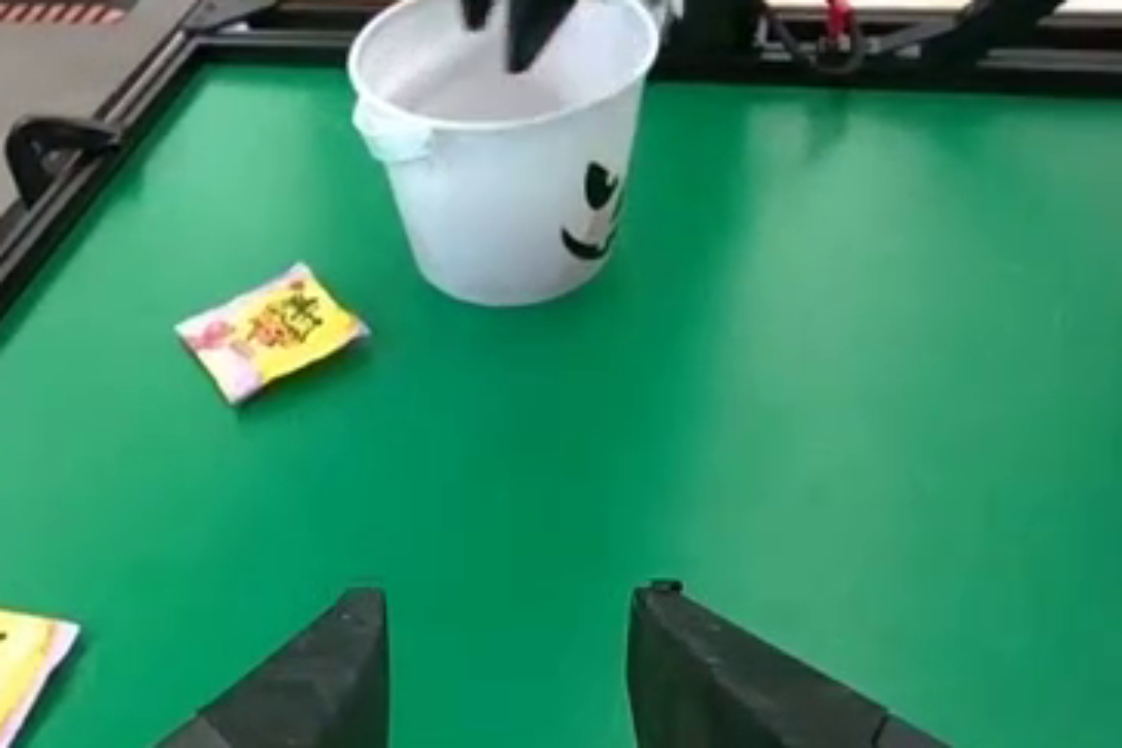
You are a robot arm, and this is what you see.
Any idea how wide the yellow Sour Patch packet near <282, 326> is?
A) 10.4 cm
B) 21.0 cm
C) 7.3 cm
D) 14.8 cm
C) 7.3 cm
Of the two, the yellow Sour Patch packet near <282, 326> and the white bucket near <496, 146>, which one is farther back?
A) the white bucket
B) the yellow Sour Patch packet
B) the yellow Sour Patch packet
